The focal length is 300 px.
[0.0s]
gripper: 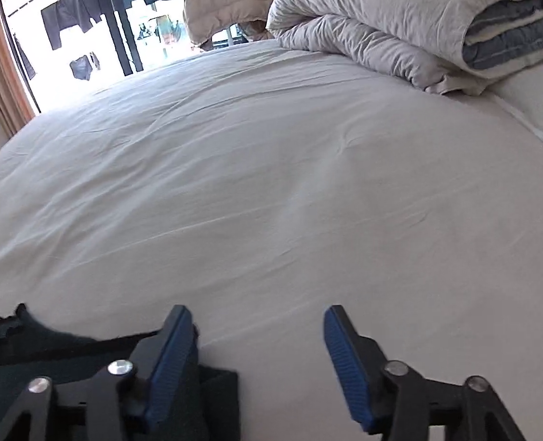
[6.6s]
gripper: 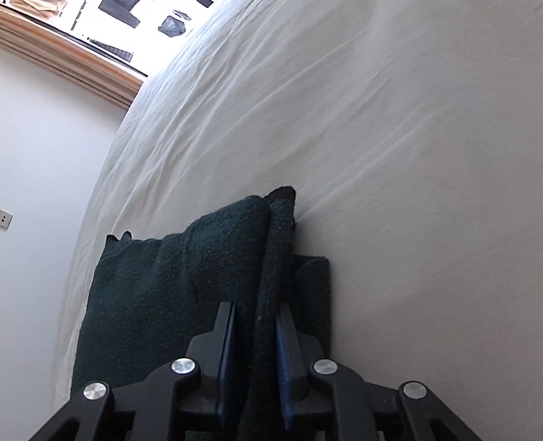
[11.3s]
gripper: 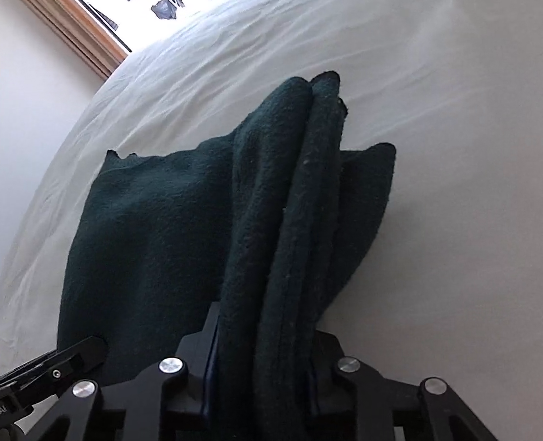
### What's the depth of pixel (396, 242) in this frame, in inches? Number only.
5.8

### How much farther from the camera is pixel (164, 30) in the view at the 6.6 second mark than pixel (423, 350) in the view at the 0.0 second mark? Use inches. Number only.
100.5

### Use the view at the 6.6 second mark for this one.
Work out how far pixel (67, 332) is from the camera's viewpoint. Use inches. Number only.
19.0

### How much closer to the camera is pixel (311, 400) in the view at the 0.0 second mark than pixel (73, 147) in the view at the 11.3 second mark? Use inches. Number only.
17.5

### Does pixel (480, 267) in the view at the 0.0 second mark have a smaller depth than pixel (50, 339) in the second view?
Yes

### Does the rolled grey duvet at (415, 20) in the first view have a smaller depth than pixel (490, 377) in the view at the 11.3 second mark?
No

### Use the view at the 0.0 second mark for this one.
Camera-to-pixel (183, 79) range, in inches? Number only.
30.3

